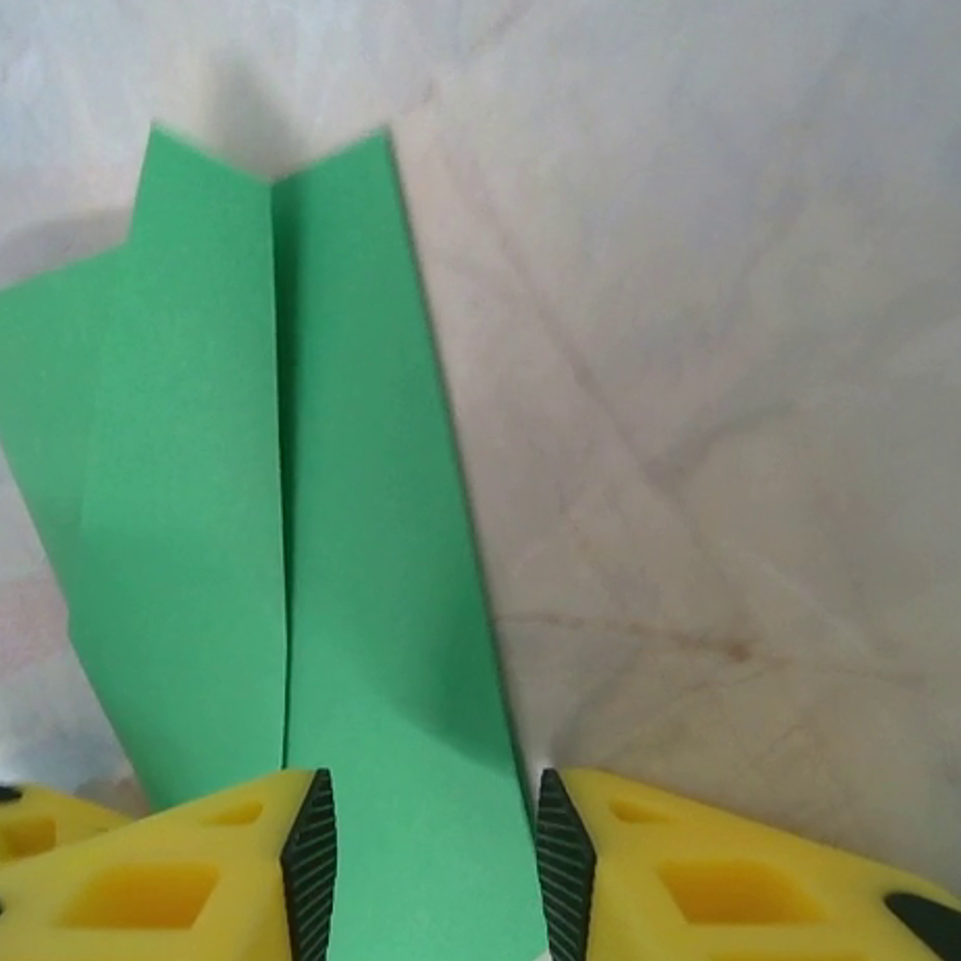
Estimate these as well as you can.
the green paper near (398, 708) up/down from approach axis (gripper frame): up by 3 mm
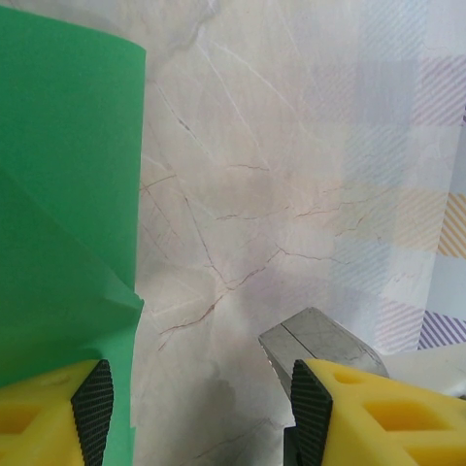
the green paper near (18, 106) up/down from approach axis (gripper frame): up by 63 mm
